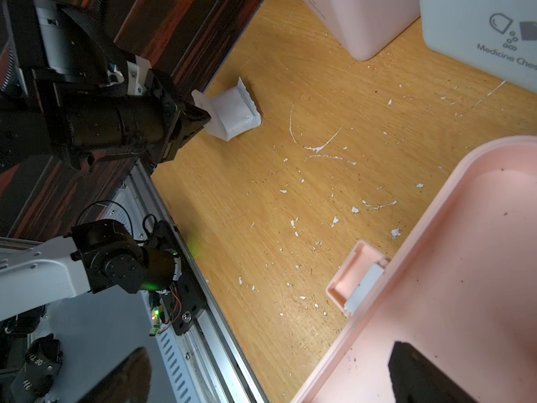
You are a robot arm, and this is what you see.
Is the open kit seen at (524, 265) to your left, gripper-wise?
no
Tell me how much farther the gripper must advance to line up with the open kit seen at (524, 265). [centimetres] Just the number.
4.6
Looking through the gripper camera, what's the vertical distance between the gripper's aim line and the open kit seen at (524, 265) in centimetres? Just the number. Count down as positive.
-0.7
